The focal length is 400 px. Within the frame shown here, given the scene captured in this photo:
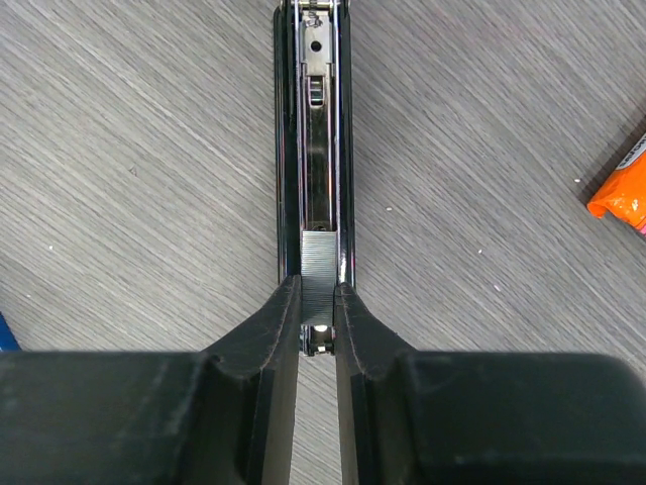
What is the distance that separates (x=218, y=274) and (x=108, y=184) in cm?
6.2

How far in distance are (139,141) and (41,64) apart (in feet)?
0.157

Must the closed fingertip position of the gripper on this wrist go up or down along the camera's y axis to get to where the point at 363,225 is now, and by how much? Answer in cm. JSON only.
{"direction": "up", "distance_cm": 2.6}

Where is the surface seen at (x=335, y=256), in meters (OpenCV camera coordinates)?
(0.004, 0.005, 0.144)

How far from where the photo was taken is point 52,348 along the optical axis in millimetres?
185

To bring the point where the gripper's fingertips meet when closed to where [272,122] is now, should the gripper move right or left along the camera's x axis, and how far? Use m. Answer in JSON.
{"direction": "left", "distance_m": 0.020}

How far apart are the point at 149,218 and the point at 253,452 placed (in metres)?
0.138

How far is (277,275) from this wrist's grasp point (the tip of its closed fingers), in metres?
0.042

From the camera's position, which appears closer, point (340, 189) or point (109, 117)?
point (340, 189)

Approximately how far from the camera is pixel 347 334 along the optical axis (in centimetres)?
9.1

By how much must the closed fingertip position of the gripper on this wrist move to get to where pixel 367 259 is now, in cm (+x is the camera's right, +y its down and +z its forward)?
(2.3, -1.0, 3.9)

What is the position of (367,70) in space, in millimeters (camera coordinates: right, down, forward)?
(19, -75, 172)

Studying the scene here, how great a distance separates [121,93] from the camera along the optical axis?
16.6 cm

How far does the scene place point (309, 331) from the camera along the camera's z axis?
0.478 ft

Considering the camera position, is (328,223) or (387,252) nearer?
(328,223)

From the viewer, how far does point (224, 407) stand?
1.87 inches

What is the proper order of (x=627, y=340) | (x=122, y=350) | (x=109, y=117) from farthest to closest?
(x=627, y=340)
(x=122, y=350)
(x=109, y=117)

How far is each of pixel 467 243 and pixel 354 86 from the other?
9.1cm

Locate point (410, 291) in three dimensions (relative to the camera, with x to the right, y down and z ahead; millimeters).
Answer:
(42, 24, 194)

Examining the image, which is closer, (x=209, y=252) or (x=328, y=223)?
(x=328, y=223)

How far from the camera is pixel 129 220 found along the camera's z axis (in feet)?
0.578

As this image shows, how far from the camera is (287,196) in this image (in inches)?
5.87

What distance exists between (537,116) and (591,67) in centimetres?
3.3

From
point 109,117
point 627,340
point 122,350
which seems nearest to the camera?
point 109,117

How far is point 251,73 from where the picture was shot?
0.168 m

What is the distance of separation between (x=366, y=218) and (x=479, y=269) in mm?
63

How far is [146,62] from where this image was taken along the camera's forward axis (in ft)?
0.538
